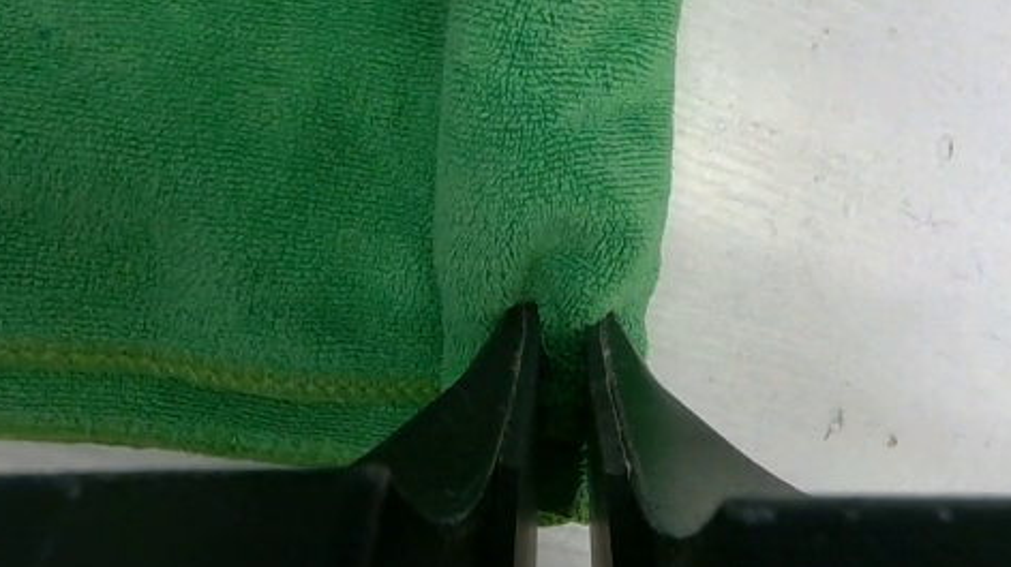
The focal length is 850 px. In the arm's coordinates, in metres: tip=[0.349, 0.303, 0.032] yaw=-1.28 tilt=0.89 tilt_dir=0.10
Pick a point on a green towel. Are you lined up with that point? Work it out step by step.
Green towel: at (277, 5)
Going straight down, the gripper lands at: (545, 321)
Offset right in the image ≈ -0.049 m
Offset up in the image ≈ 0.059 m
Image right, in the arm's axes = (cos(yaw), sin(yaw)) = (cos(-1.28), sin(-1.28)) = (0.287, -0.958)
Image up, in the arm's axes = (-sin(yaw), cos(yaw)) = (0.958, 0.287)
Move = offset right * image right + offset up * image up = -0.049 * (0.287, -0.958) + 0.059 * (0.958, 0.287) = (0.042, 0.064) m
Goal = tip + move = (0.349, 0.303) + (0.042, 0.064) = (0.391, 0.367) m
Length of the move = sqrt(0.042^2 + 0.064^2) = 0.077 m
Lined up (within 0.02 m)? 0.077 >= 0.02, so no
